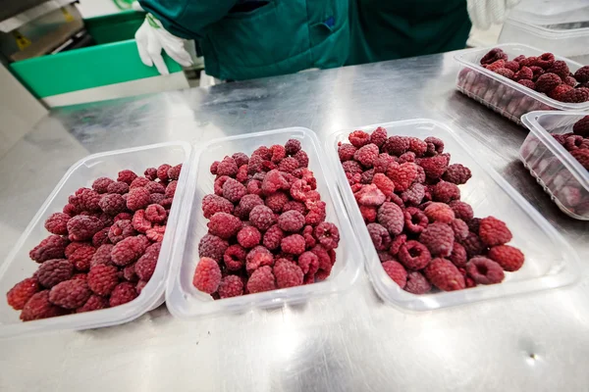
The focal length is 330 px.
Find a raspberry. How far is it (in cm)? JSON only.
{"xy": [40, 308], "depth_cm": 19.4}
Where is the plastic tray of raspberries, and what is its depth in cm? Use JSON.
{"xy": [443, 220], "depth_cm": 21.7}
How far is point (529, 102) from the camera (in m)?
0.310
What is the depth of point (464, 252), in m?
0.204
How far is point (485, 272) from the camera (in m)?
0.195
